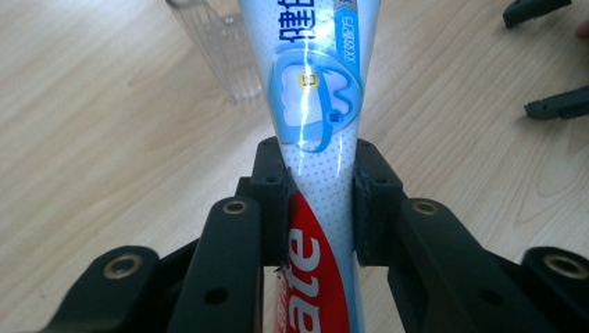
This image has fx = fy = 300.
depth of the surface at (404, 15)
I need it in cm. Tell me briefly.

The camera sees the surface at (404, 15) at a depth of 25.6 cm.

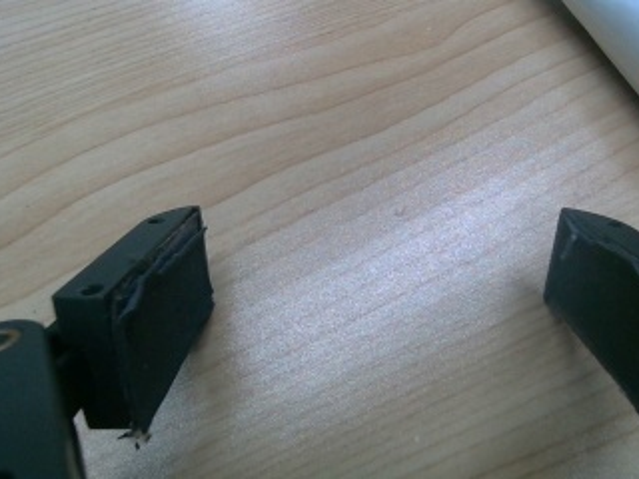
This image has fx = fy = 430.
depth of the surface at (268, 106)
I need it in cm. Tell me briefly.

The camera sees the surface at (268, 106) at a depth of 12.9 cm.

